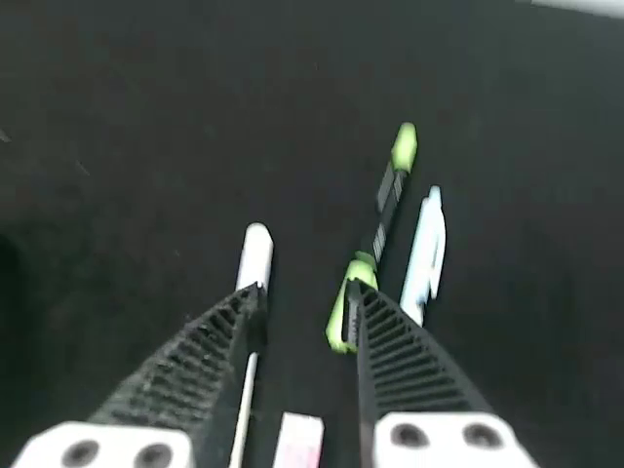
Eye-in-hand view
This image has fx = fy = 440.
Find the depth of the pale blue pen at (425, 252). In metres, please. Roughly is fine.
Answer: That's 0.23 metres.
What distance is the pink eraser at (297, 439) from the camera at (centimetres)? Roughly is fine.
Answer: Around 18 centimetres.
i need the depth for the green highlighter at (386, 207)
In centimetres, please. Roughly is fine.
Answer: It's roughly 24 centimetres from the lens.
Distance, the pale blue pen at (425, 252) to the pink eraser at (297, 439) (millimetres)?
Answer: Best guess: 110 millimetres.
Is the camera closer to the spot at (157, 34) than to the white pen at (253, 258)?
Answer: No.
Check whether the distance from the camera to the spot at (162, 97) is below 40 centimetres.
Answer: Yes.
